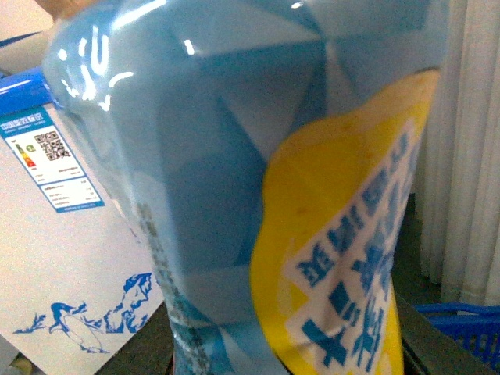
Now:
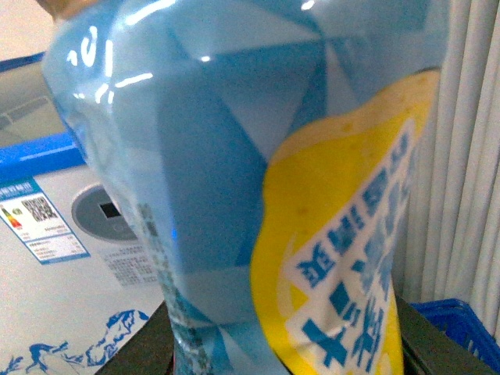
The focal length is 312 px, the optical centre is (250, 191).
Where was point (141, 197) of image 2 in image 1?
moved
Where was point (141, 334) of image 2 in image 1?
on the gripper
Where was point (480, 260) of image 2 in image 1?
out of view
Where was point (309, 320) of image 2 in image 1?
moved
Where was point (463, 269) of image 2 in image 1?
out of view
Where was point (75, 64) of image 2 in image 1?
moved
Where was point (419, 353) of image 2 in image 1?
on the gripper
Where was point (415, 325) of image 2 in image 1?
on the gripper
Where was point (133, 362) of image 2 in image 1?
on the gripper
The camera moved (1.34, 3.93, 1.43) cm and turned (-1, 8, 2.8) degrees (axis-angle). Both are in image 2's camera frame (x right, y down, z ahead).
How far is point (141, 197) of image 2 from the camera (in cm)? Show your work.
Match in image 1: it moved, so can't triangulate
Depth by eye ≈ 5.3 cm
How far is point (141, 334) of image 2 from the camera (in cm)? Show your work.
Match in image 1: it moves with the camera, so can't triangulate
Depth by eye ≈ 6.6 cm
